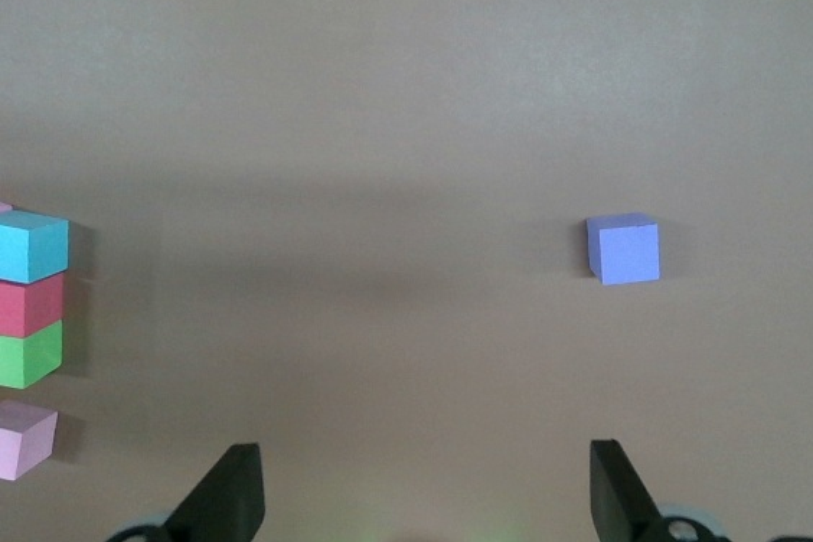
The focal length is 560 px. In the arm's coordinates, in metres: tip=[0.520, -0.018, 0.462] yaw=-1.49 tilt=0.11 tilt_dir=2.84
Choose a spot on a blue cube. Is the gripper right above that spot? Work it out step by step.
Blue cube: at (623, 240)
Spot straight below the gripper: (467, 208)
Gap right in the picture ≈ 0.159 m
Gap up in the picture ≈ -0.025 m
Picture right, in the arm's axes = (cos(yaw), sin(yaw)) = (cos(-1.49), sin(-1.49)) = (0.081, -0.997)
Picture up, in the arm's axes = (-sin(yaw), cos(yaw)) = (0.997, 0.081)
Move = gap right · picture right + gap up · picture up = 0.159 · (0.081, -0.997) + (-0.025) · (0.997, 0.081) = (-0.012, -0.161) m
New position = tip + move = (0.520, -0.018) + (-0.012, -0.161) = (0.508, -0.179) m
Length of the move = √((-0.012)² + (-0.161)²) = 0.161 m
Lined up (within 0.02 m)? 0.161 ≥ 0.02, so no
